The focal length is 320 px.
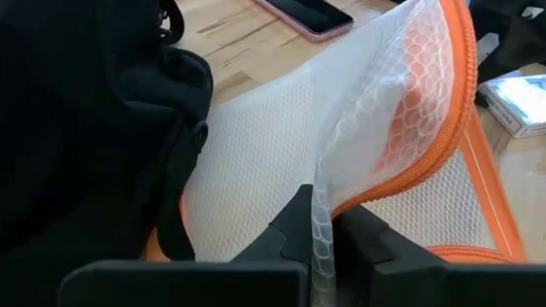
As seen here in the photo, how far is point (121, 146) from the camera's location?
0.588ft

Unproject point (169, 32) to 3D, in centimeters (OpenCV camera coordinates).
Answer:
(-11.2, -13.2, 34.2)

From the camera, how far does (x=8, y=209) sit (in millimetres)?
154

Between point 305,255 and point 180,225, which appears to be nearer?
point 305,255

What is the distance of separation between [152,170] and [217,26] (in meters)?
0.26

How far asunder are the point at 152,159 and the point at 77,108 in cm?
4.6

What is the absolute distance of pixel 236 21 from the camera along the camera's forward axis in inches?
15.31

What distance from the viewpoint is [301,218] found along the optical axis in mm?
79

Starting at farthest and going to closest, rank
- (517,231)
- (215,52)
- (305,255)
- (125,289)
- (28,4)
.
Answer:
(215,52)
(517,231)
(28,4)
(305,255)
(125,289)

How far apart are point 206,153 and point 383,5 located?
36.6 cm

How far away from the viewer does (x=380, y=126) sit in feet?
0.25

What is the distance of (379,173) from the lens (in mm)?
77

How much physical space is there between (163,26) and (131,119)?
21.7 centimetres

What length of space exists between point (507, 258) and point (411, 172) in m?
0.21

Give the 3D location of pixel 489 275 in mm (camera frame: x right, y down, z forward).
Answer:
(24, 14, 34)

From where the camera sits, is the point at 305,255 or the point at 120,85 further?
the point at 120,85

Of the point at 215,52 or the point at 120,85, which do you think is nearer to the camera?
the point at 120,85

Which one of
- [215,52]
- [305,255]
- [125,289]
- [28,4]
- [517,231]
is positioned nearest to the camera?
[125,289]

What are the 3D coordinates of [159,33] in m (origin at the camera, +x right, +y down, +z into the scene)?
(-0.083, -0.088, 0.231)

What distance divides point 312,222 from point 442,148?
3.5 centimetres

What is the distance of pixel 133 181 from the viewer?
0.605 feet

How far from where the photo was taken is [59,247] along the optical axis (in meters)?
0.16

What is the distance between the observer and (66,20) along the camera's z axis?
15.2cm
